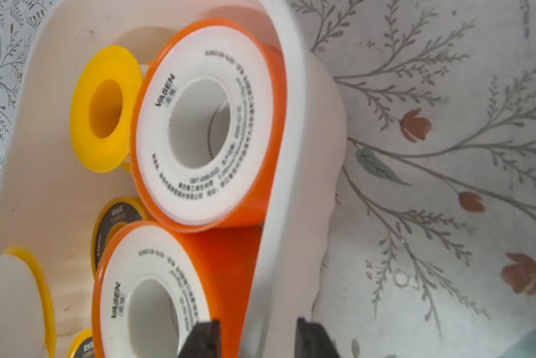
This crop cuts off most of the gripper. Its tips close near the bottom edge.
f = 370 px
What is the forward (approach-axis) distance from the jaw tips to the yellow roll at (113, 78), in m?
0.108
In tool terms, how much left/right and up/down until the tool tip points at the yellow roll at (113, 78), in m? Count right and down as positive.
-0.071, -0.032
